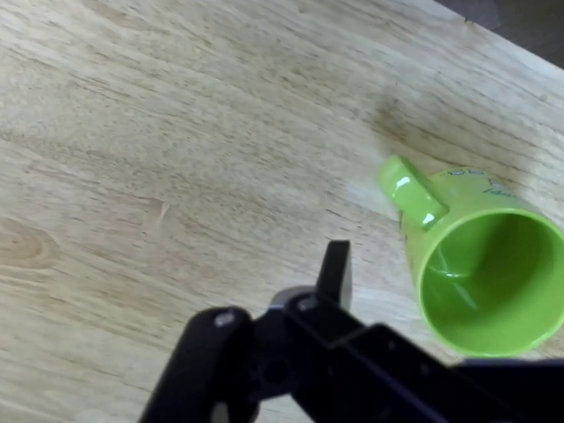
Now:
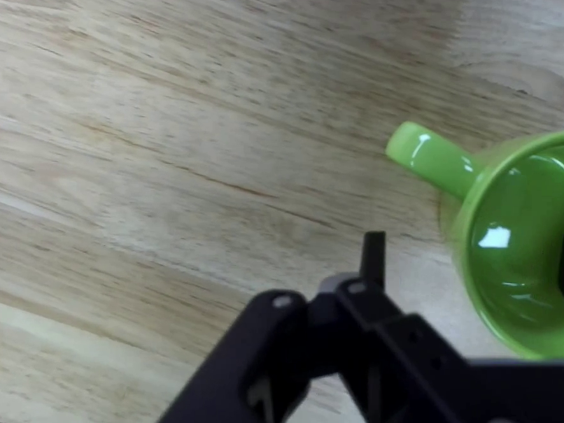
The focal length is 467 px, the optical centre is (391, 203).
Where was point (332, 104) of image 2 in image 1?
hidden
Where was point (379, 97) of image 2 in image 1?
hidden
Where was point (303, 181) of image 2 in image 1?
hidden
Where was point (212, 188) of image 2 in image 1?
hidden
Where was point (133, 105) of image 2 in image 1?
[102, 347]
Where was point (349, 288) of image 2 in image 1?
on the gripper
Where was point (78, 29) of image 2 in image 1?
[57, 297]
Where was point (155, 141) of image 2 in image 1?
[118, 371]
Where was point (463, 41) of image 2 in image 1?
hidden
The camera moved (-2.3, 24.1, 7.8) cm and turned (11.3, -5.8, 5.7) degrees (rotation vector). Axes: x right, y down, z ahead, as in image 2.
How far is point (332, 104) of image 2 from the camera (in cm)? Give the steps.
Match in image 1: hidden, so can't triangulate
Depth by eye: about 24.8 cm
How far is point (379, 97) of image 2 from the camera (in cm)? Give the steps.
Match in image 1: hidden, so can't triangulate
Depth by eye: about 24.8 cm
